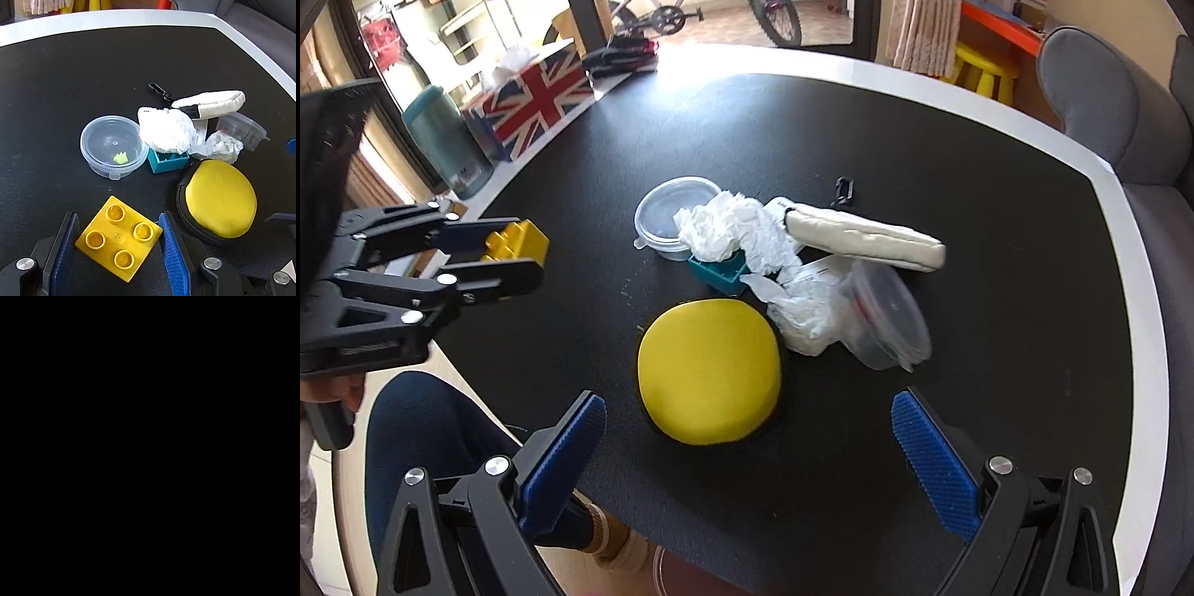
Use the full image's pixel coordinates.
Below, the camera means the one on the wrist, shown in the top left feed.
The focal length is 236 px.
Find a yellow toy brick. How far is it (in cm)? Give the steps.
Location: (119, 243)
Edge pixels: (92, 219), (146, 257)
Span in pixels = sqrt((146 - 92)^2 + (257 - 219)^2) = 66 px
Actual span: about 3.1 cm
Distance from the camera = focal length * actual span / span in pixels = 236 * 3.1 / 66 = 11.1 cm
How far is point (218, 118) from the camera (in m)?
0.236
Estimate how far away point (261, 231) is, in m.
0.197
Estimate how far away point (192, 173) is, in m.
0.196
